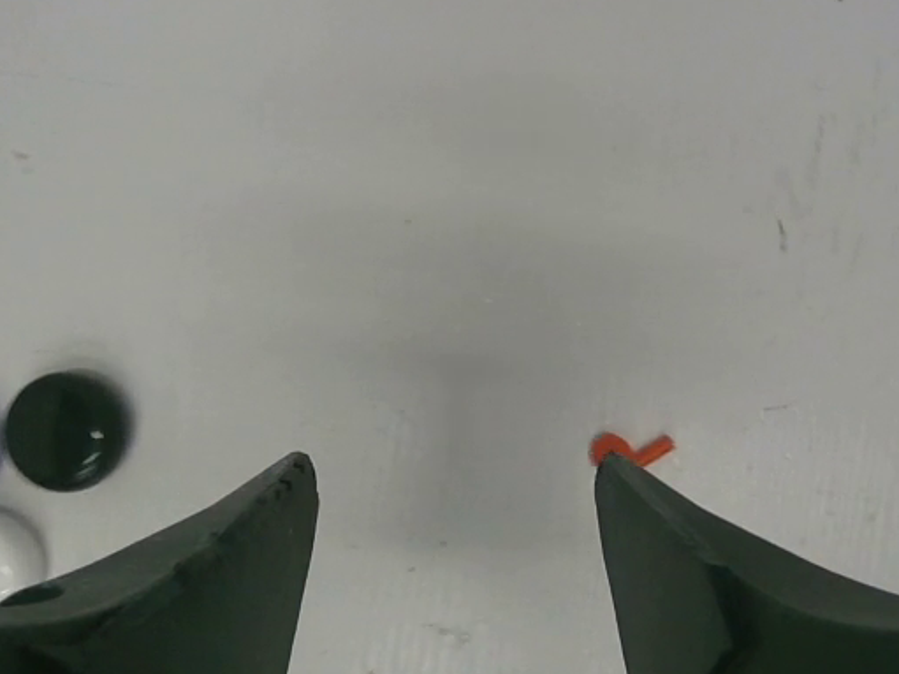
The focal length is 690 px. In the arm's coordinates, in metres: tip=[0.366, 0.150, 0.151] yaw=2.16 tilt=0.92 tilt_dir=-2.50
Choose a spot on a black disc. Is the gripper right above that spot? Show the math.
Black disc: at (67, 421)
Going straight down, the gripper lands at: (481, 441)
Offset right in the image ≈ -0.164 m
Offset up in the image ≈ 0.009 m
Image right, in the arm's axes = (cos(yaw), sin(yaw)) = (cos(2.16), sin(2.16)) = (-0.556, 0.831)
Image up, in the arm's axes = (-sin(yaw), cos(yaw)) = (-0.831, -0.556)
Move = offset right * image right + offset up * image up = -0.164 * (-0.556, 0.831) + 0.009 * (-0.831, -0.556) = (0.084, -0.141) m
Goal = tip + move = (0.366, 0.150) + (0.084, -0.141) = (0.450, 0.009) m
Distance to move = sqrt(0.084^2 + (-0.141)^2) = 0.164 m
Lined up (within 0.02 m)? 0.164 >= 0.02, so no
